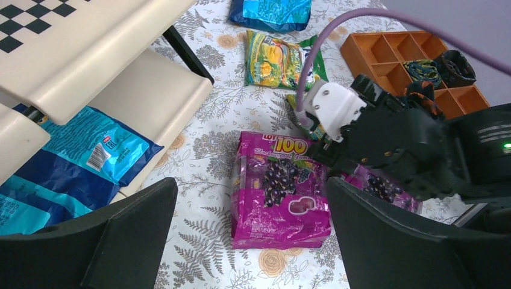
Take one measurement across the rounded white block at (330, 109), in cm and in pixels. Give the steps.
Real size ≈ 4.9 cm
Edges: (320, 123), (346, 87)
Apparent size = √((346 - 320)² + (123 - 87)²) = 44 px
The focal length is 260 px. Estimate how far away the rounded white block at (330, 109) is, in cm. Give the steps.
Depth = focal length × real size / apparent size = 260 × 4.9 / 44 = 29.0 cm
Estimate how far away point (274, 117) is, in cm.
48.3
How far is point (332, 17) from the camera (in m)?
0.654
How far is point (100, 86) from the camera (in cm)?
19.8
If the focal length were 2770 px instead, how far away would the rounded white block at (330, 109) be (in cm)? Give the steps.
Depth = focal length × real size / apparent size = 2770 × 4.9 / 44 = 308.5 cm
